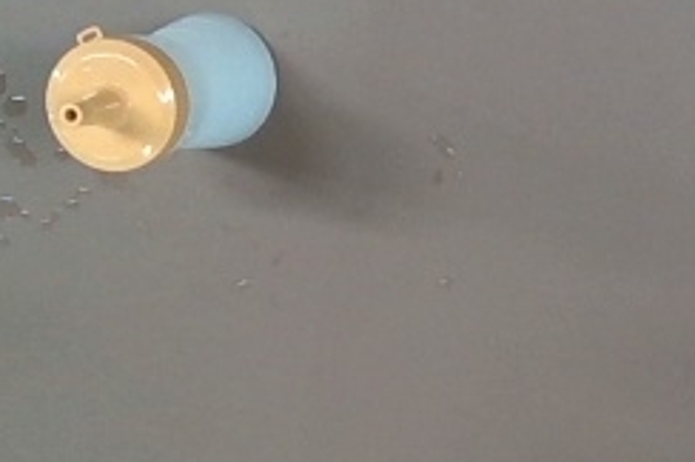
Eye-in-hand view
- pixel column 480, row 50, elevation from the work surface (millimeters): 0
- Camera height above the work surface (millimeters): 596
